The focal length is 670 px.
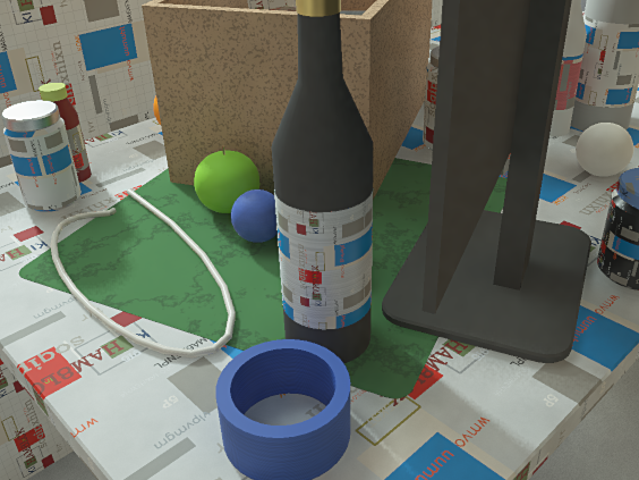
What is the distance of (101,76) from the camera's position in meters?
1.150

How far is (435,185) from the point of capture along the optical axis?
35.0cm

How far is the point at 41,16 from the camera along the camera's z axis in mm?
1043

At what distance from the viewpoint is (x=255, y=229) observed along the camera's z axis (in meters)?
0.696

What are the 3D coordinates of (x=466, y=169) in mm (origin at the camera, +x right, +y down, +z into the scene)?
(87, -42, 395)

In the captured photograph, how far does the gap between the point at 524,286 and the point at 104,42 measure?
838 millimetres

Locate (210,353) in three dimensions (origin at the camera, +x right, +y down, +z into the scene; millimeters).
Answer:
(-94, 97, 579)

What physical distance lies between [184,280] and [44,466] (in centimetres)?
94.2

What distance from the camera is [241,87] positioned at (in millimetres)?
748

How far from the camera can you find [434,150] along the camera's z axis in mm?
340

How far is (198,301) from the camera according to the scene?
645 mm

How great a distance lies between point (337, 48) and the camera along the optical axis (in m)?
0.447

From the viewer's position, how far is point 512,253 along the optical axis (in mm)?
611

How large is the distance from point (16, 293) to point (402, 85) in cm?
52.5

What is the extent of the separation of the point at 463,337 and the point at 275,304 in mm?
178

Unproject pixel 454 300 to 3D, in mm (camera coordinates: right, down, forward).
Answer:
(125, 56, 618)
